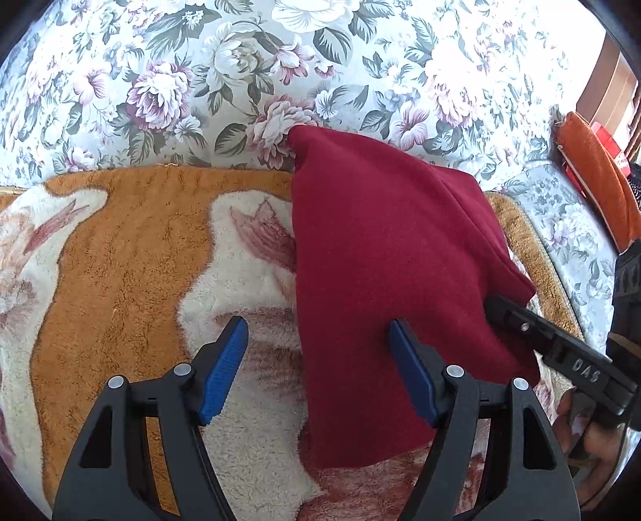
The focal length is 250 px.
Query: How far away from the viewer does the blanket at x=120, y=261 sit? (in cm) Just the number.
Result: 15.1
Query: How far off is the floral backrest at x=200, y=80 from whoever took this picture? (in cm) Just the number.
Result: 18.3
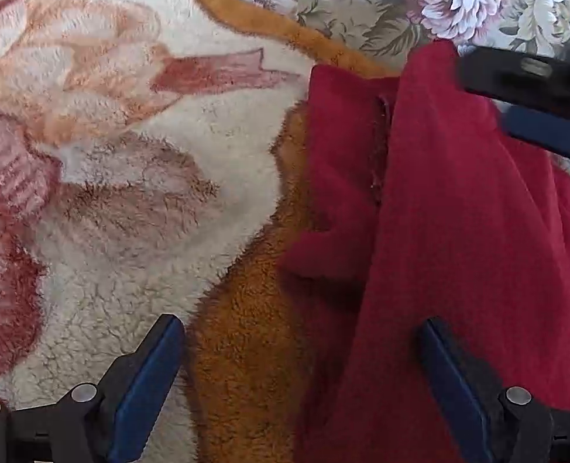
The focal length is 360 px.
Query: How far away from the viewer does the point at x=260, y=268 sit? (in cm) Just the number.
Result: 14.2
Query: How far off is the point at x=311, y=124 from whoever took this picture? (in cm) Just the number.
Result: 18.5
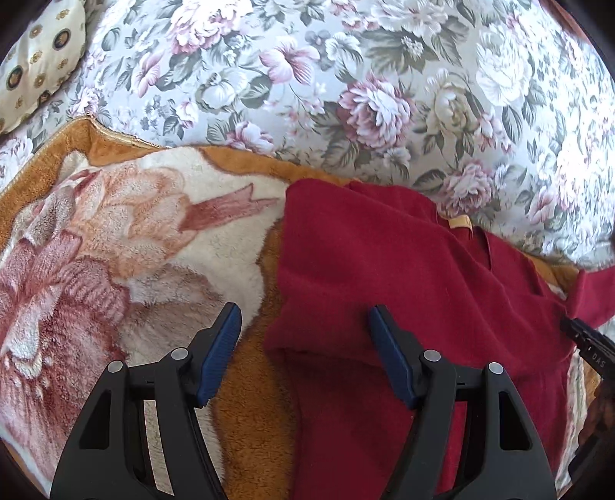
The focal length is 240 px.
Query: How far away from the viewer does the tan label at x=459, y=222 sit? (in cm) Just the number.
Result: 23.9
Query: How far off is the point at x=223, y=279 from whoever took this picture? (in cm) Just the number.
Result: 15.9
